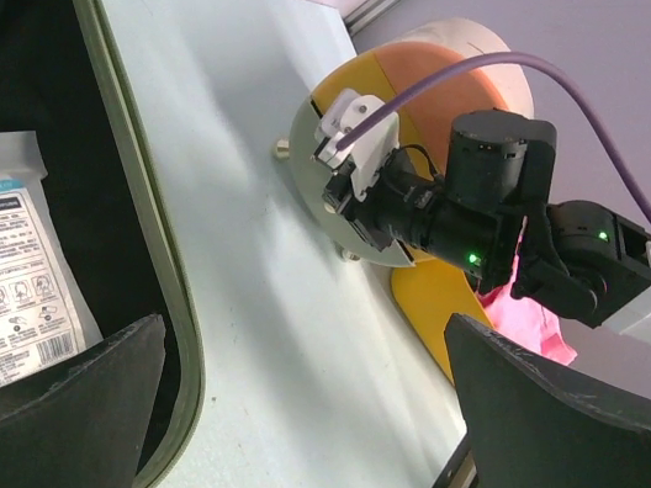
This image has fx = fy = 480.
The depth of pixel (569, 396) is 84 millimetres.
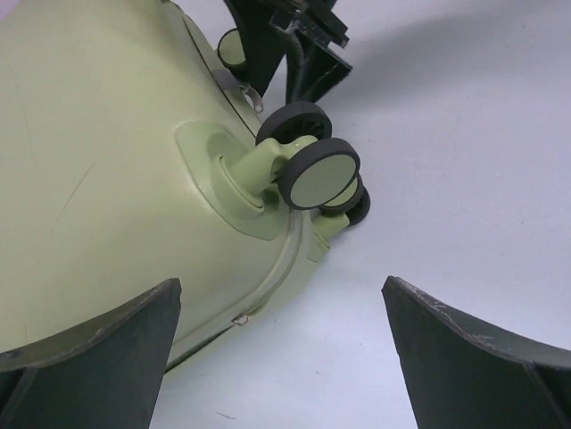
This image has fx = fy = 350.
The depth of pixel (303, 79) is 305 millimetres.
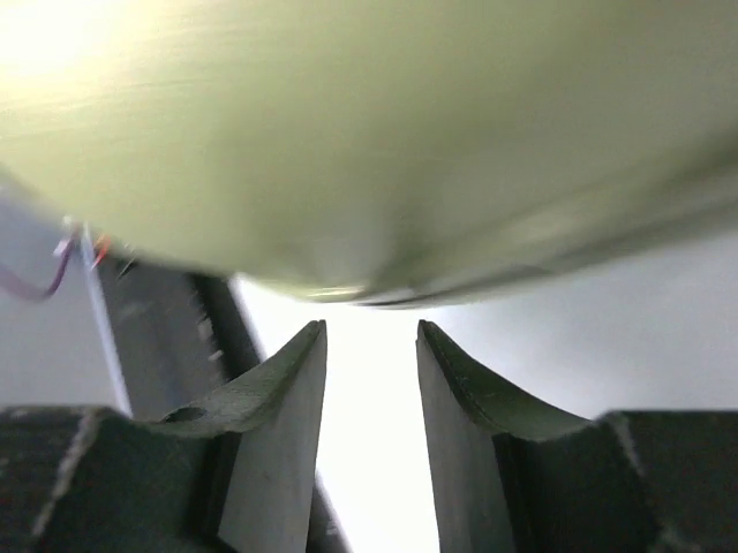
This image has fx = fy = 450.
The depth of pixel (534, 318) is 217 millimetres.
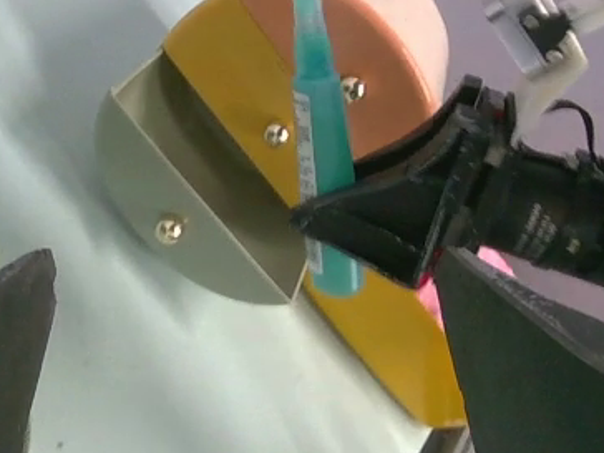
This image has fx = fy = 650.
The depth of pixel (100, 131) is 462 millimetres.
